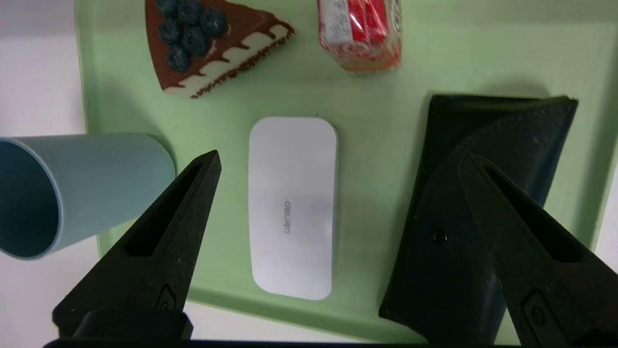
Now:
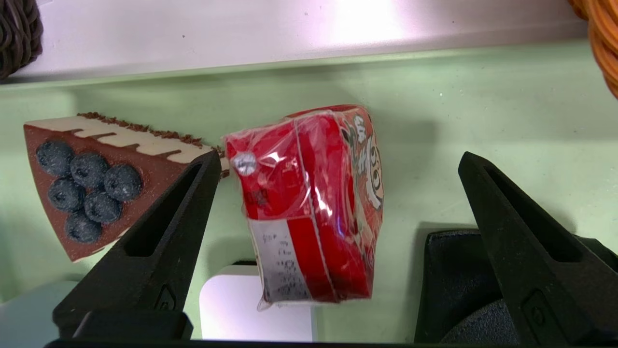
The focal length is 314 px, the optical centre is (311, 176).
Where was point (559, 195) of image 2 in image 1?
[540, 69]
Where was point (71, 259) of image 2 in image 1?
[162, 87]
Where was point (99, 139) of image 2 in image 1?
out of view
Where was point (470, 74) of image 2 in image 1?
out of view
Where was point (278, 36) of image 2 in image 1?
out of view
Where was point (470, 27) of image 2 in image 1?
out of view
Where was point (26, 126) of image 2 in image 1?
out of view
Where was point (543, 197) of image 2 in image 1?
[527, 71]
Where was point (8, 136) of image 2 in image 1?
[113, 15]
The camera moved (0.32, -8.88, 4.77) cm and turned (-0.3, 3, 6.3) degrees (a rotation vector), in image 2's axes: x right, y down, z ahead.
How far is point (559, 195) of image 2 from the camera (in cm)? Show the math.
In image 1: (540, 69)
Lens distortion: small
Corrected for the turn = (540, 69) rotated by (0.3, -3, -6.3) degrees = (504, 48)
Disparity in y = 48 − 195 = -147 px
Pixels from centre = 48 − 176 = -128 px
Depth = (focal length × move down − pixels from centre × move ahead) / disparity = (314 × (-8.88) − (-128) × 4.77) / (-147) = (-2788.32 − (-610.56)) / (-147) = -2177.76 / (-147) = 14.8 cm
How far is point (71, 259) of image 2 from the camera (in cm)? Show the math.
In image 1: (162, 87)
Lens distortion: small
Corrected for the turn = (162, 87) rotated by (0.3, -3, -6.3) degrees = (132, 101)
Disparity in y = 101 − 259 = -158 px
Pixels from centre = 101 − 176 = -75 px
Depth = (focal length × move down − pixels from centre × move ahead) / disparity = (314 × (-8.88) − (-75) × 4.77) / (-158) = (-2788.32 − (-357.75)) / (-158) = -2430.57 / (-158) = 15.4 cm
